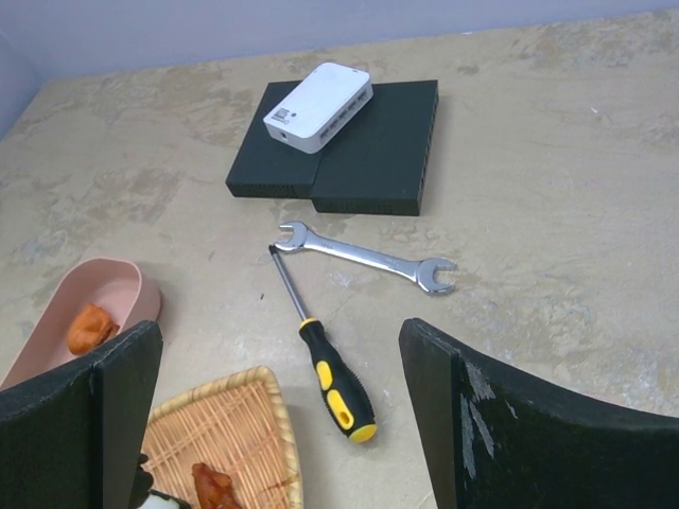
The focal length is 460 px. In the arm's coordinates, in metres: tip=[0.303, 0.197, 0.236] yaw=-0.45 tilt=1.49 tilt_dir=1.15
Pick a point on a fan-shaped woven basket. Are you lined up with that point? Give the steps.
Fan-shaped woven basket: pixel (220, 426)
Where the gripper would land, going straight down: (387, 489)
Error right in the image ≈ -0.117 m
Error up in the image ≈ 0.048 m
Image right, in the arm's axes = (cos(yaw), sin(yaw)) = (cos(-0.45), sin(-0.45)) = (0.900, -0.435)
Image up, in the arm's axes = (-sin(yaw), cos(yaw)) = (0.435, 0.900)
Move = error right × image right + error up × image up = -0.117 × (0.900, -0.435) + 0.048 × (0.435, 0.900) = (-0.084, 0.094) m
Target = tip + move = (0.303, 0.197) + (-0.084, 0.094) = (0.219, 0.291) m
Length of the move = √((-0.084)² + 0.094²) = 0.126 m
Lined up (within 0.02 m)? 0.126 ≥ 0.02, so no
